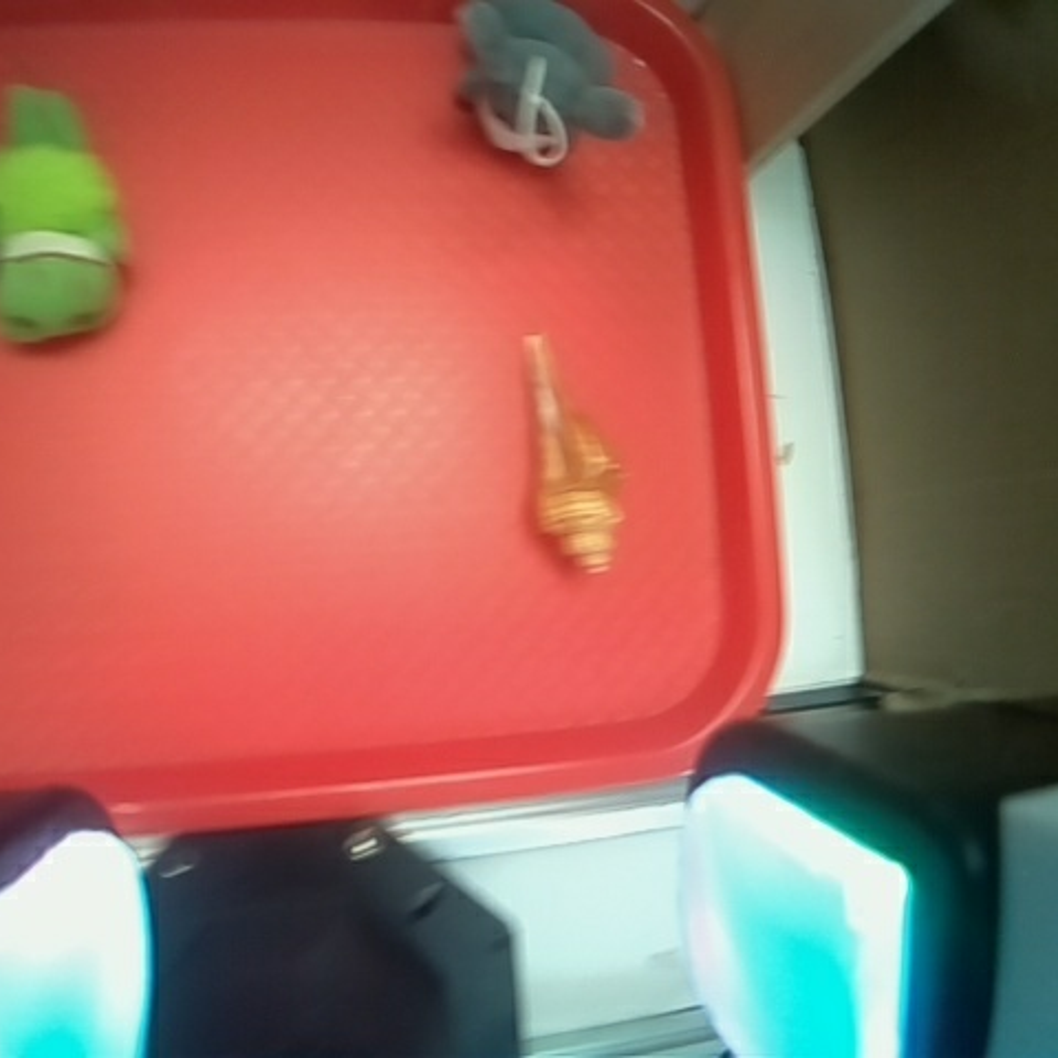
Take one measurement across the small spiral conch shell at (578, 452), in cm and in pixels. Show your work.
Actual span ~ 2.4 cm
Edge pixels: (539, 455), (609, 451)
Apparent span = sqrt((609 - 539)**2 + (455 - 451)**2) = 70 px
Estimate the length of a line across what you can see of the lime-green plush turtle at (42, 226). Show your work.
Actual span ~ 6.9 cm
Edge pixels: (9, 143), (85, 331)
Apparent span = sqrt((85 - 9)**2 + (331 - 143)**2) = 203 px
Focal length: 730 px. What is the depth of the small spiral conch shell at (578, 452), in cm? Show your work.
Distance = focal length * actual span / apparent span = 730 * 2.4 / 70 = 25.0 cm
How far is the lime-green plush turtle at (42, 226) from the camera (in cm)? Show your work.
Distance = focal length * actual span / apparent span = 730 * 6.9 / 203 = 24.8 cm
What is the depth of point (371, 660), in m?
0.255
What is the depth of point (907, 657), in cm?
27.1
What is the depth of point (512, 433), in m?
0.264
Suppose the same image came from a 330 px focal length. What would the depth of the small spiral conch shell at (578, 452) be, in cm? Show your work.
Distance = focal length * actual span / apparent span = 330 * 2.4 / 70 = 11.3 cm
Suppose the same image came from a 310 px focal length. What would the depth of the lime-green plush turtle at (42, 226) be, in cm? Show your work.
Distance = focal length * actual span / apparent span = 310 * 6.9 / 203 = 10.5 cm
